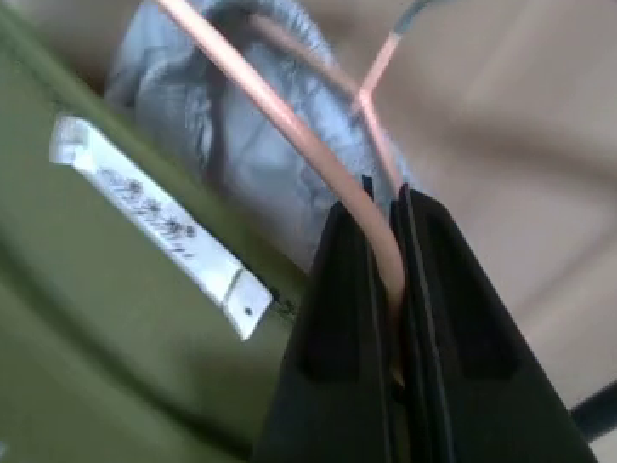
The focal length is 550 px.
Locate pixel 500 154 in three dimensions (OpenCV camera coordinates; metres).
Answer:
(0.136, -0.054, 0.379)

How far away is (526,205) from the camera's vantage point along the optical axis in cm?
40.6

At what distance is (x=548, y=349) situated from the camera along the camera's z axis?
0.533 meters

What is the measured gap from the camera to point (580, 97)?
1.109 ft

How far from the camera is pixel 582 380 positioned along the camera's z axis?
1.856 ft

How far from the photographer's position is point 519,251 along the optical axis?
0.438 m

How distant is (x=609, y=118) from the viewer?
0.343m

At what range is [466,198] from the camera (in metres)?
0.415

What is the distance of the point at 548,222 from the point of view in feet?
1.357

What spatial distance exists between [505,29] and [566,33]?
0.116 feet

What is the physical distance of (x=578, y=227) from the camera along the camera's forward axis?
1.347 feet

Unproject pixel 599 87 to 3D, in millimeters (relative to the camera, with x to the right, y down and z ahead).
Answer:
(182, -90, 330)

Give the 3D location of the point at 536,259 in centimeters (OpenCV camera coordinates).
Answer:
(18.9, 2.3, 44.2)
